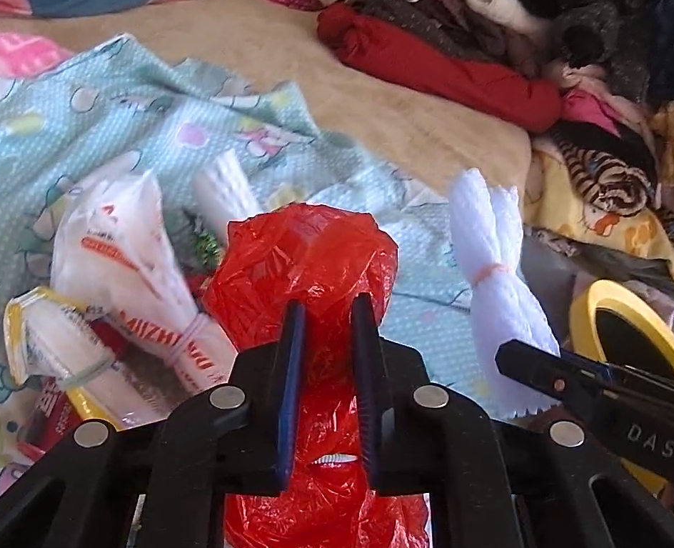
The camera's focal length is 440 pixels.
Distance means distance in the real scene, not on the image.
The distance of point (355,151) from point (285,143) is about 0.071 m.
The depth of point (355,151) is 0.425 m.
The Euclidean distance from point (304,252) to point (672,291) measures 1.072 m.
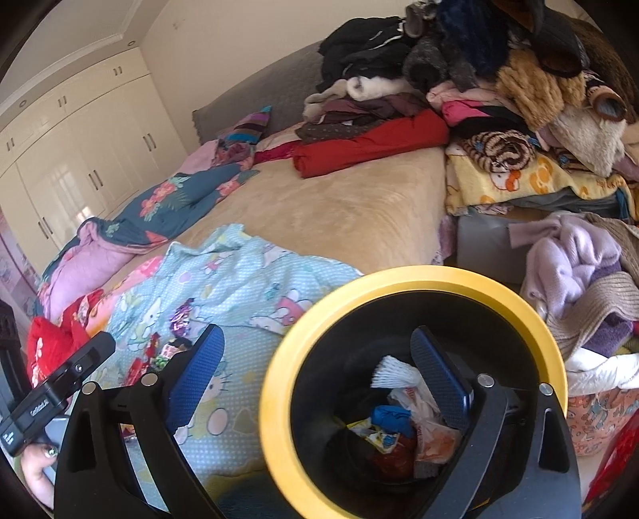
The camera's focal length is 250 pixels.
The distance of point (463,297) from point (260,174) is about 1.055 m.
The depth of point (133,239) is 0.861 m.
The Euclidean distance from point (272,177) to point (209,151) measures 0.697 m.
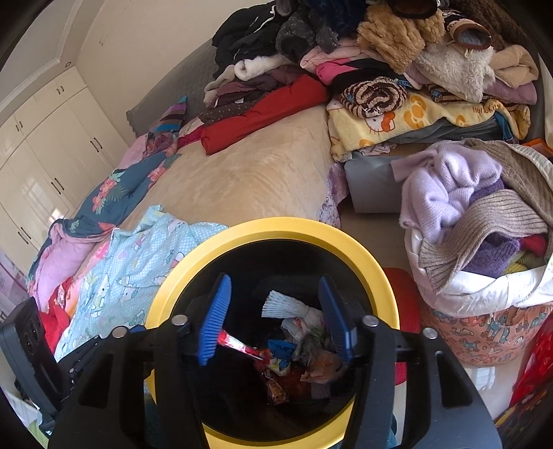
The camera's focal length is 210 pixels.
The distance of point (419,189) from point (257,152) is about 0.403 m.
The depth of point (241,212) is 0.415 m.
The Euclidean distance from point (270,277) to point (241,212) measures 0.158 m.
